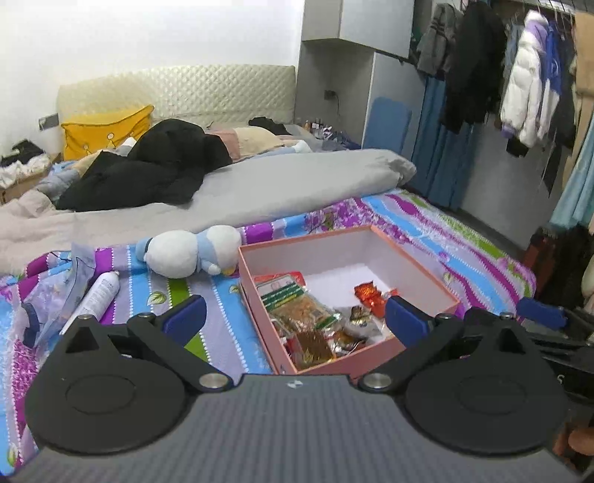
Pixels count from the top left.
Give me the range from the camera to the spot at pixel [510, 168].
=> Approx. 179cm
Give me the range from the camera to the spot at pixel [292, 323].
=> Approx. 47cm
Give me the range from the camera to the spot at pixel [381, 87].
=> Approx. 191cm
Give me the range from the camera to the spot at pixel [418, 175].
=> Approx. 255cm
